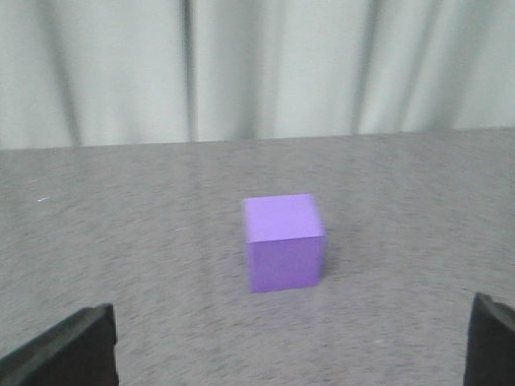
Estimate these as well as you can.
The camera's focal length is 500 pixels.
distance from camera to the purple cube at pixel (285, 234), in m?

0.407m, roughly.

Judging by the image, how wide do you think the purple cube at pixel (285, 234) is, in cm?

I'd say 6.3cm.

